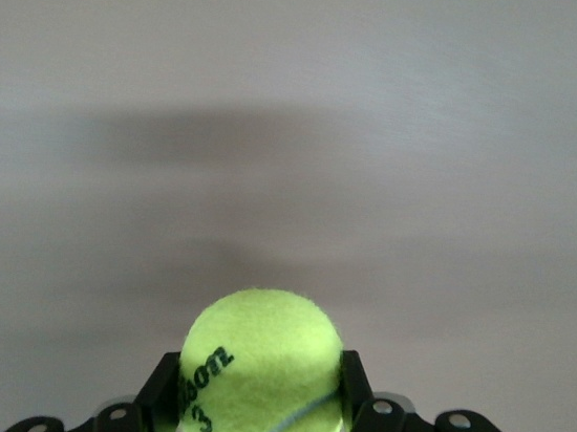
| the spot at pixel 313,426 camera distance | 13 centimetres |
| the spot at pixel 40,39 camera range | 22 centimetres |
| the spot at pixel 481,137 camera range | 23 centimetres |
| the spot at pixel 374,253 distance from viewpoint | 24 centimetres |
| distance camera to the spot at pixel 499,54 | 22 centimetres |
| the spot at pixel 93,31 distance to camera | 22 centimetres |
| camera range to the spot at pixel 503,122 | 22 centimetres |
